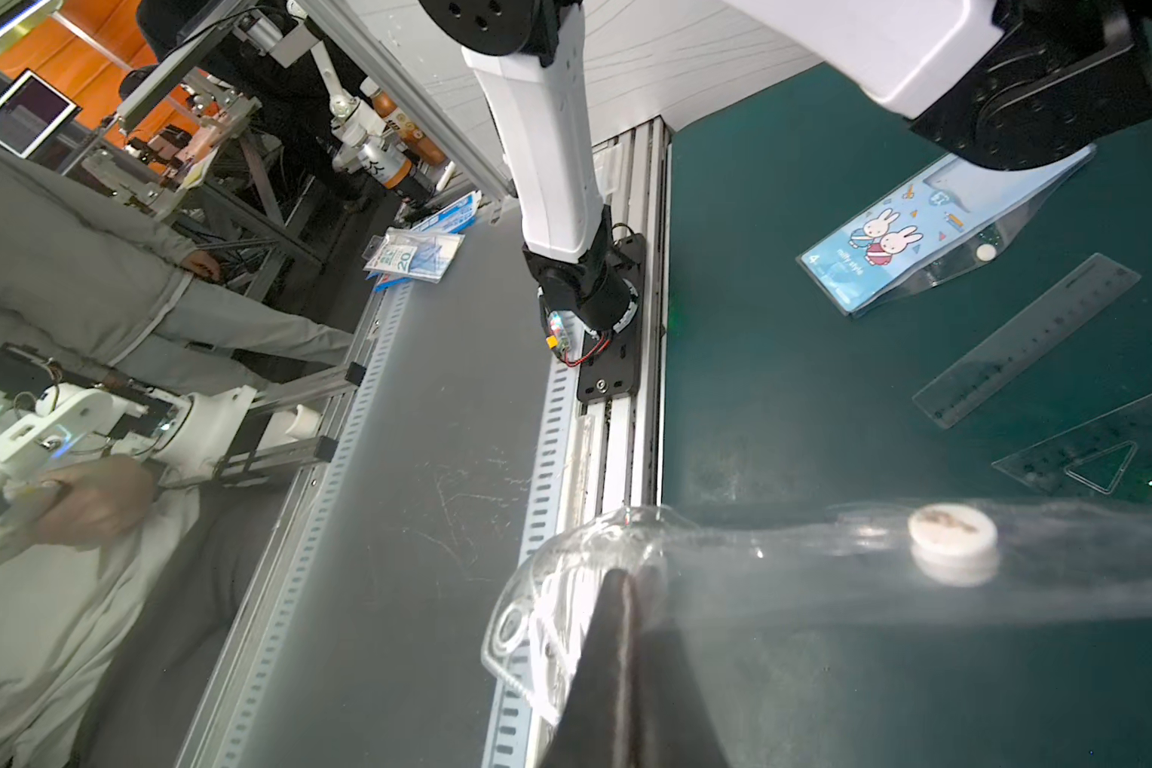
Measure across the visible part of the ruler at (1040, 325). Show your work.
True size ~ 16.4 cm
Opposite edges: (927, 415), (1119, 264)
Size in the image = sqrt((1119 - 927)**2 + (415 - 264)**2) = 244 px
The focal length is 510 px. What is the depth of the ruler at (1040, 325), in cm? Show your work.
Depth = focal length * true size / size in the image = 510 * 16.4 / 244 = 34.3 cm
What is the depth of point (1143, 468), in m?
0.296
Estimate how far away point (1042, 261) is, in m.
0.383
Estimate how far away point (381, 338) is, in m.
0.821
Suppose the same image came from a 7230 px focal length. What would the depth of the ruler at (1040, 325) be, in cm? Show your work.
Depth = focal length * true size / size in the image = 7230 * 16.4 / 244 = 486.0 cm
